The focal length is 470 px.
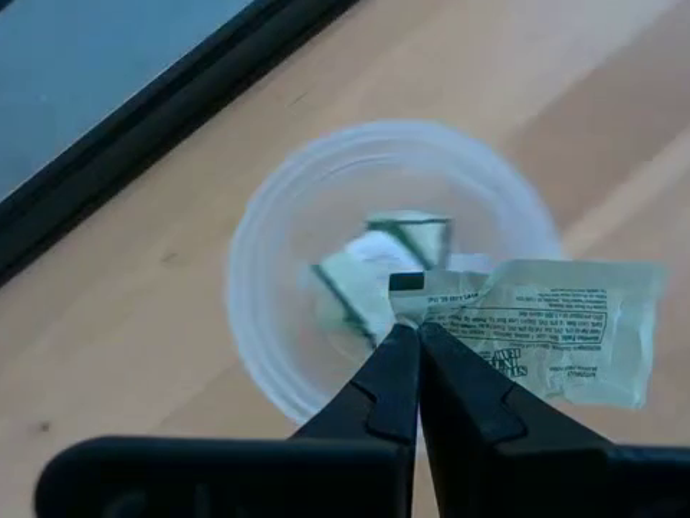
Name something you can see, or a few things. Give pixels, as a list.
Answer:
- small clear cup [246,274]

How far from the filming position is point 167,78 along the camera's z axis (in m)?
0.223

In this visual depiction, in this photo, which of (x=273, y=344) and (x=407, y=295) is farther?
(x=273, y=344)

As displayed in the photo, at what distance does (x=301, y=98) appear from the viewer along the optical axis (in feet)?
0.733

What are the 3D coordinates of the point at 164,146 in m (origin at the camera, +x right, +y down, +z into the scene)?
(-0.086, -0.054, 0.226)

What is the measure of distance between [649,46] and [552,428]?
222 mm

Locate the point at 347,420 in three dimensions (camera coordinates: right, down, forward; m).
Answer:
(0.000, 0.022, 0.062)

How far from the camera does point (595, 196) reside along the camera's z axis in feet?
0.654

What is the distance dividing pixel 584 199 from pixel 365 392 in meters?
0.170

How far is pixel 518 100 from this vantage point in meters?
0.211

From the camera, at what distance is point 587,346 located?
10.7 centimetres

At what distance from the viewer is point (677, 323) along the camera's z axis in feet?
0.613

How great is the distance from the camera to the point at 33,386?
213mm

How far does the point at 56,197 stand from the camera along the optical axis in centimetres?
22.0

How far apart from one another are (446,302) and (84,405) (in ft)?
0.593

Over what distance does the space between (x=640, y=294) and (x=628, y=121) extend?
0.438 feet

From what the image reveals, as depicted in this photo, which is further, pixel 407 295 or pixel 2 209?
pixel 2 209

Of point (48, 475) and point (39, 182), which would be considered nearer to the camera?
point (48, 475)
